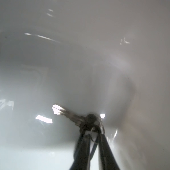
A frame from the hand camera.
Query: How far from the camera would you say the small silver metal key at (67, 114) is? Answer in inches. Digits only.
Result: 3.9
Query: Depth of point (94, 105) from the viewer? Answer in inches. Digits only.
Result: 3.9
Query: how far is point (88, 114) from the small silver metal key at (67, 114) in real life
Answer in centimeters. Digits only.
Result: 2.1
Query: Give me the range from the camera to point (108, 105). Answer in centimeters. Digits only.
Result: 10.0
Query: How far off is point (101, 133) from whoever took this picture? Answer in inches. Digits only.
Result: 4.1
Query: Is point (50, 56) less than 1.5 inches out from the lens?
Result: no
